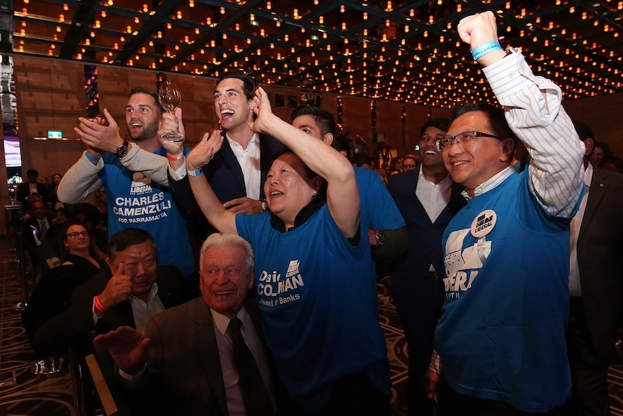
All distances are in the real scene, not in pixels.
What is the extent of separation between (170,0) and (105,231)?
16.1 ft

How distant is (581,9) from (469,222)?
9.38m

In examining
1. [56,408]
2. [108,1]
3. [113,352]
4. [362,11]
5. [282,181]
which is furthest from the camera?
[362,11]

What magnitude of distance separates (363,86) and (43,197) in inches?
415

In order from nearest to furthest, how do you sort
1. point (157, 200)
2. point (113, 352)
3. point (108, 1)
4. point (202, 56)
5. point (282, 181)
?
1. point (113, 352)
2. point (282, 181)
3. point (157, 200)
4. point (108, 1)
5. point (202, 56)

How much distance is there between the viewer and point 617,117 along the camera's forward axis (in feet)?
51.0

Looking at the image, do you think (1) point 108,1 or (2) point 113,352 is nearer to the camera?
(2) point 113,352

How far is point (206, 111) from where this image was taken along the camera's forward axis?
42.6 feet

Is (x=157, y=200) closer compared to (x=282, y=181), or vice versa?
(x=282, y=181)

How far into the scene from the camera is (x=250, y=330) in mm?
1719

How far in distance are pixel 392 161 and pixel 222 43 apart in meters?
5.24

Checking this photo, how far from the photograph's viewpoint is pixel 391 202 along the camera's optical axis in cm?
187

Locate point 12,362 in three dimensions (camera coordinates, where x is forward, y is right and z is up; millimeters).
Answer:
(3584, -2736, -1416)

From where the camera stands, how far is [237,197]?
207 cm

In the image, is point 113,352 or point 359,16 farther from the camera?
point 359,16

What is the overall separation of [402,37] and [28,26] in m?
8.65

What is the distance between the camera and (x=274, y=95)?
45.9 ft

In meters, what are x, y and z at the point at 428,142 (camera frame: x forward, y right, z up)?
(2.34, 0.70, 0.39)

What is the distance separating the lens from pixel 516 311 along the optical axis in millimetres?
1177

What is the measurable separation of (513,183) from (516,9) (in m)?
8.79

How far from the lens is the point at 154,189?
2.27 metres

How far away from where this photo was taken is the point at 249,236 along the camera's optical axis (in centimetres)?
172

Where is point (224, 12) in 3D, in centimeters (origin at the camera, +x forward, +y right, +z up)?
(827, -184, 412)
